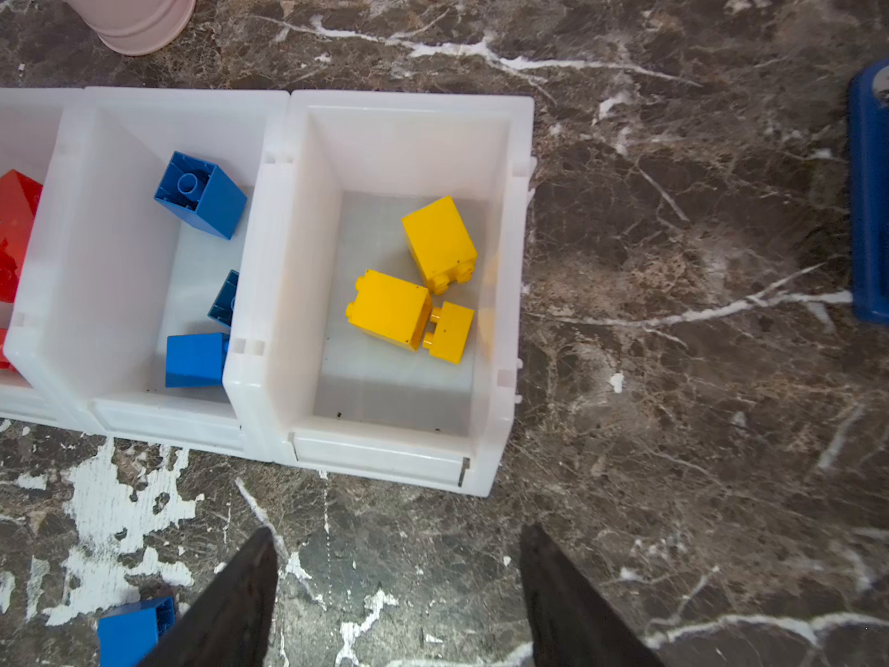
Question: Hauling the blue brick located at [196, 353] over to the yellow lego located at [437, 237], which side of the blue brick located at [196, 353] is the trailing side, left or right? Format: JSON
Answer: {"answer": "left"}

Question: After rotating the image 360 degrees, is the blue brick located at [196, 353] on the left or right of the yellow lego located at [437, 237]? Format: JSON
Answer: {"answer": "left"}

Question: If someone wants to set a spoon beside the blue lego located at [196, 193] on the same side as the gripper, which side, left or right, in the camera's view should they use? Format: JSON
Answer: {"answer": "right"}

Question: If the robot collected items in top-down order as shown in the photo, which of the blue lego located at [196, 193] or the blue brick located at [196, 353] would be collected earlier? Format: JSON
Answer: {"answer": "the blue lego"}

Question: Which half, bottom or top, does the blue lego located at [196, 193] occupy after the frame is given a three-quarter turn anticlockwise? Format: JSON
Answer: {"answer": "top"}

